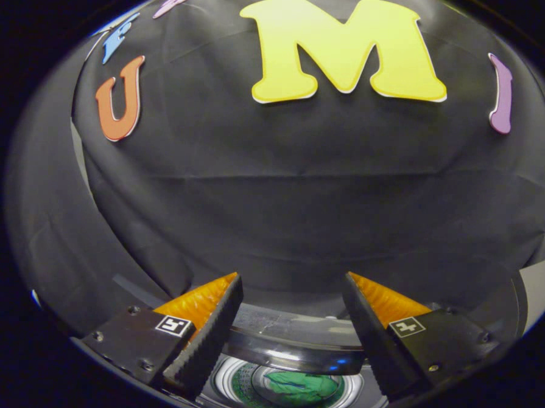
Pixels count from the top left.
- Distance of pixel (410, 84) from the lens (cm)?
- Approx. 18.1 centimeters.
- Calculate the distance from pixel (175, 138) to pixel (203, 93). I need it in cm.
- Approx. 12.9 centimeters.
- From this vantage point, how far off is pixel (298, 267) (cm)?
- Approx. 44.9 centimeters.
